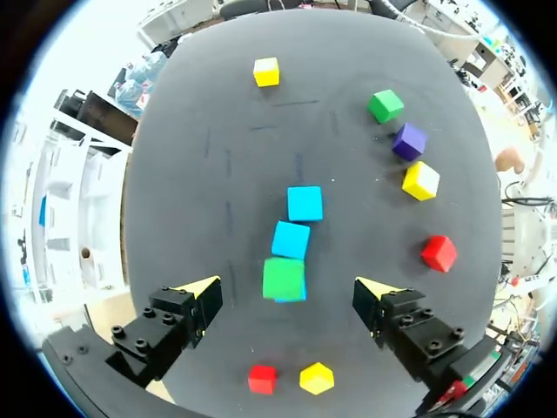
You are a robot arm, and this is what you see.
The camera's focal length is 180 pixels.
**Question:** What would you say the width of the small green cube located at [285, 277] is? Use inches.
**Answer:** Around 1.2 in across.

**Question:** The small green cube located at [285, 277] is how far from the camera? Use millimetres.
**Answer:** Looks like 130 mm.

